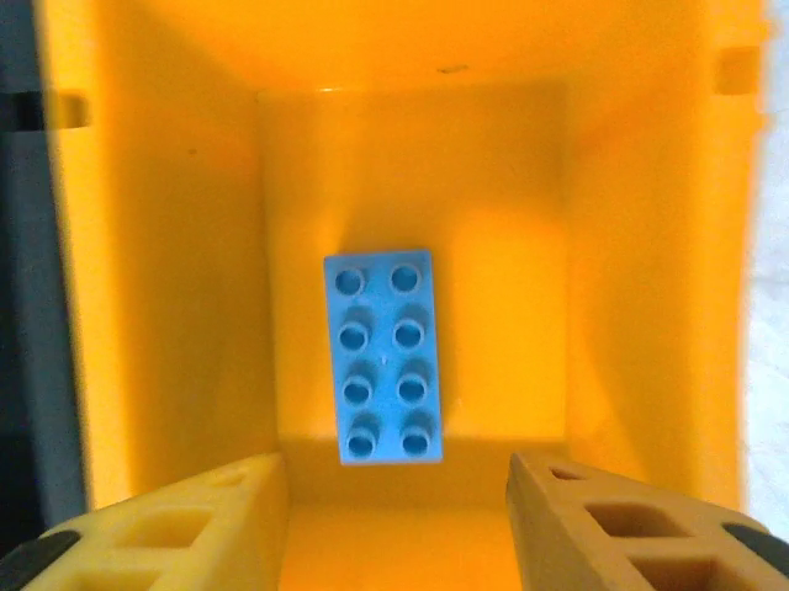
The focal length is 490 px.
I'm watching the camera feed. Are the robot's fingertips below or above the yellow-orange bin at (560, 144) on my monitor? The robot's fingertips appear below the yellow-orange bin at (560, 144) in the photo.
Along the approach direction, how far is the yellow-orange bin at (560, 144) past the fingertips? The axial distance from the jaws to the yellow-orange bin at (560, 144) is 8 centimetres.
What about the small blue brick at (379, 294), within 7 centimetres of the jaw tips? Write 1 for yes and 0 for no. 1
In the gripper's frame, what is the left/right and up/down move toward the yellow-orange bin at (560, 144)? Aligning the claw with the yellow-orange bin at (560, 144) in the gripper frame takes 5 centimetres to the right and 5 centimetres up.
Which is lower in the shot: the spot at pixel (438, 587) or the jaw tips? In the shot, the spot at pixel (438, 587) appears lower than the jaw tips.
